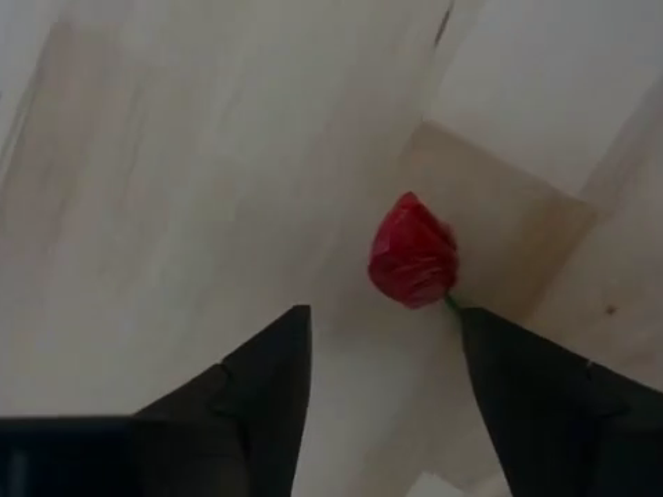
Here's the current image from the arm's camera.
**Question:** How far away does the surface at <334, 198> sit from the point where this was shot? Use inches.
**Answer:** 4.3

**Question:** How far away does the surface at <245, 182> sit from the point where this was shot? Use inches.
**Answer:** 4.5

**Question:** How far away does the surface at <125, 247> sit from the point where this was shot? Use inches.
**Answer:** 4.8

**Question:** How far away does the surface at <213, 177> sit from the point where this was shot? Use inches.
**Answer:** 4.5

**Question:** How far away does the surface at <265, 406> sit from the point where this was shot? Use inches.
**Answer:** 2.6

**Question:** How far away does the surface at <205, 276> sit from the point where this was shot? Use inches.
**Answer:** 4.7

